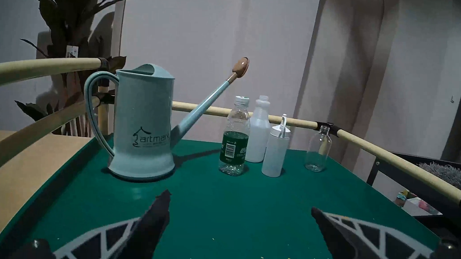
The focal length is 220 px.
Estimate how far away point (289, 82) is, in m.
1.57
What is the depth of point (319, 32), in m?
1.69
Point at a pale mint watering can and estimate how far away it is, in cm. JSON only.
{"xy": [143, 138], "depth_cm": 40.0}
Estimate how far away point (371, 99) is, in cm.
189.7
